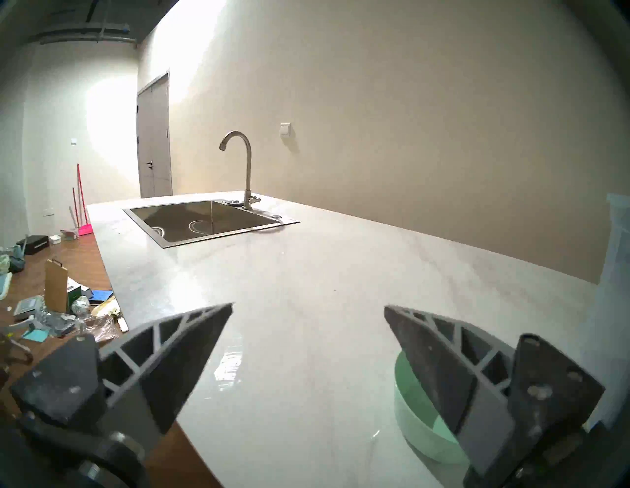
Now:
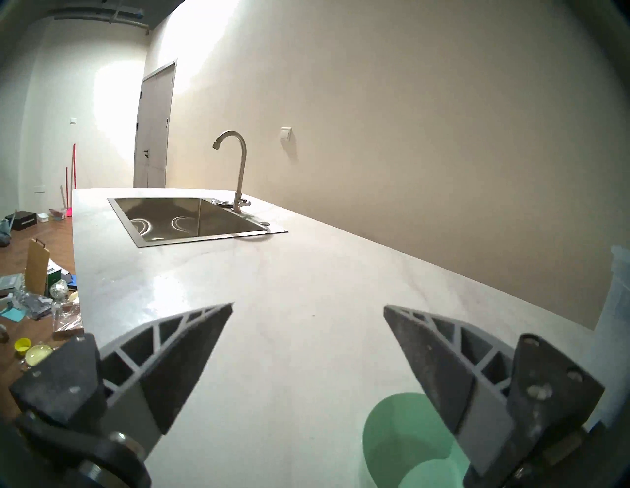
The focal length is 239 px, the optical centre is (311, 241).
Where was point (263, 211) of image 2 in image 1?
[273, 205]
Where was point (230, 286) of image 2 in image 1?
[251, 276]
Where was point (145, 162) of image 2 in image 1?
[150, 174]
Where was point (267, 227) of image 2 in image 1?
[279, 220]
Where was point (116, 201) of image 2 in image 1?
[132, 211]
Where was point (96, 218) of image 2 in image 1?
[117, 227]
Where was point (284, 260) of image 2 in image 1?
[300, 247]
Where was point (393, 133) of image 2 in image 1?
[391, 116]
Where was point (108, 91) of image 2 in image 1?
[105, 108]
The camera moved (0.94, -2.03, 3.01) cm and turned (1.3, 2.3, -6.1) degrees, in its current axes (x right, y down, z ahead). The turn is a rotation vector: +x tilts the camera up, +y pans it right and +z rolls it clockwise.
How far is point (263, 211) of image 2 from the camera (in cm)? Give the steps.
Match in image 1: (273, 205)
Lens distortion: small
Corrected for the turn = (273, 205) rotated by (-1.3, -2.3, 6.1) degrees = (267, 206)
Disparity in y = 206 - 211 = -5 px, too small to triangulate
Depth: about 103.2 cm
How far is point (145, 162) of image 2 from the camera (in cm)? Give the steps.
Match in image 1: (150, 174)
Lens distortion: too large to triangulate
Depth: about 306.6 cm
